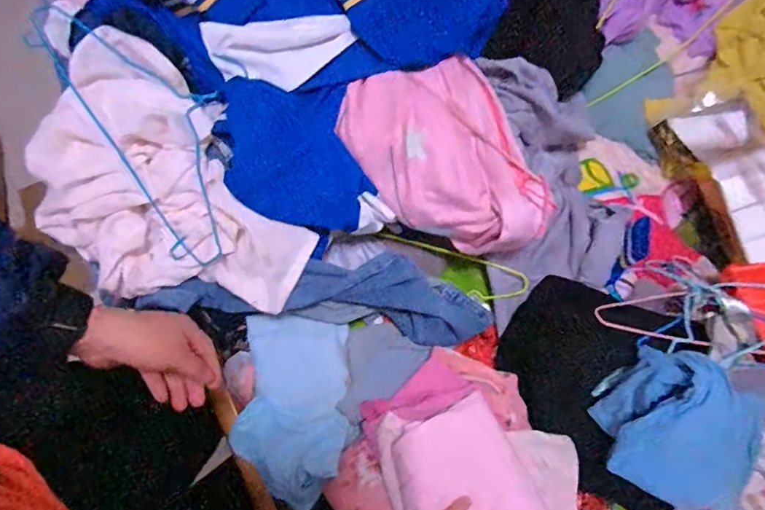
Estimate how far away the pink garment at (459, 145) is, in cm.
62.9
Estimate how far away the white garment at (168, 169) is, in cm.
59.9
